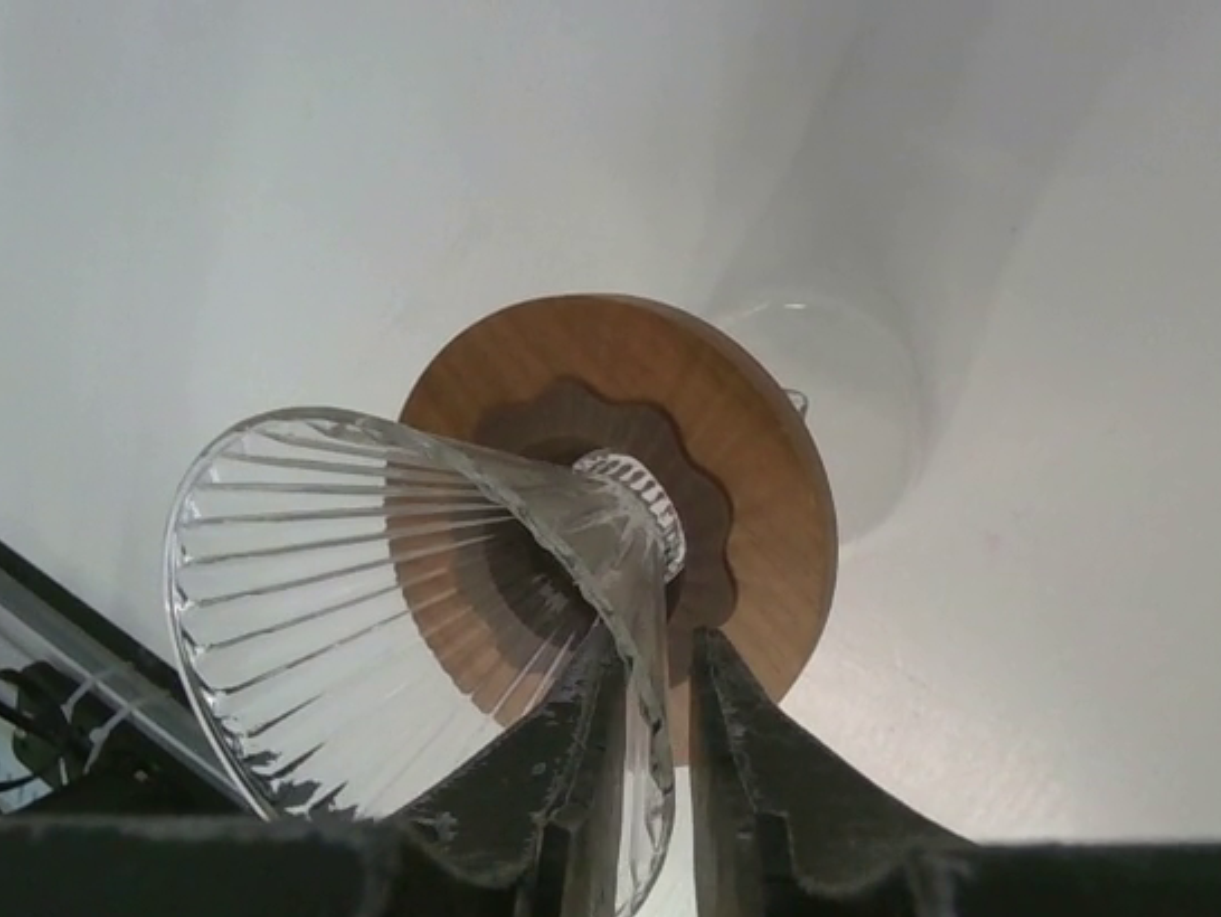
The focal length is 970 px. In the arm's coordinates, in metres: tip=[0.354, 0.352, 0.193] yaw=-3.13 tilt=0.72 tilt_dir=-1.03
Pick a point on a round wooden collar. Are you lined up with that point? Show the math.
Round wooden collar: pixel (578, 374)
Spot straight below the gripper: (739, 573)
Error right in the image ≈ -0.034 m
Error up in the image ≈ 0.036 m
Image right, in the arm's axes = (cos(yaw), sin(yaw)) = (cos(-3.13), sin(-3.13)) = (-1.000, -0.012)
Image up, in the arm's axes = (-sin(yaw), cos(yaw)) = (0.012, -1.000)
Move = error right * image right + error up * image up = -0.034 * (-1.000, -0.012) + 0.036 * (0.012, -1.000) = (0.034, -0.036) m
Goal = tip + move = (0.354, 0.352) + (0.034, -0.036) = (0.388, 0.316) m
Distance to move = sqrt(0.034^2 + (-0.036)^2) = 0.050 m
Lined up (within 0.02 m)? 0.050 >= 0.02, so no
